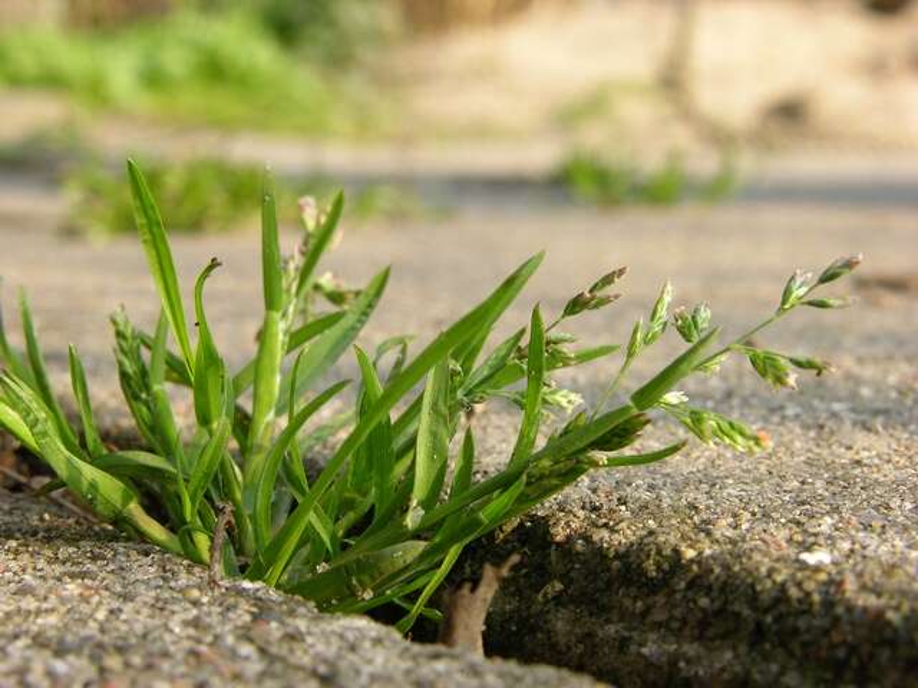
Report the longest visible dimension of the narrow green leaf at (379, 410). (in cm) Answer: I'd say 5.1cm.
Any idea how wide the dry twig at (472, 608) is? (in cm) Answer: The dry twig at (472, 608): about 0.5cm.
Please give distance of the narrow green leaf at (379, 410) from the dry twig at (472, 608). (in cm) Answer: They're about 2.6cm apart.
